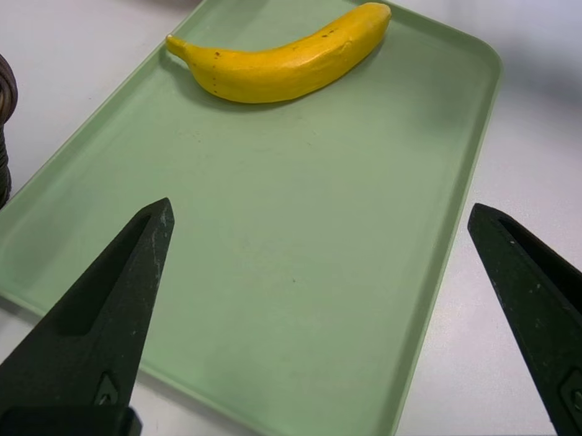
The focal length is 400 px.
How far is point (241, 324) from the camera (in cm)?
24.6
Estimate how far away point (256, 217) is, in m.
0.279
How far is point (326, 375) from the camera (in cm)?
23.8
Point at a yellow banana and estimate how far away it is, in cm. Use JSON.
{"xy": [279, 62], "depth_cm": 29.9}
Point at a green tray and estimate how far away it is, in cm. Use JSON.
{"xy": [267, 249], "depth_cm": 27.0}
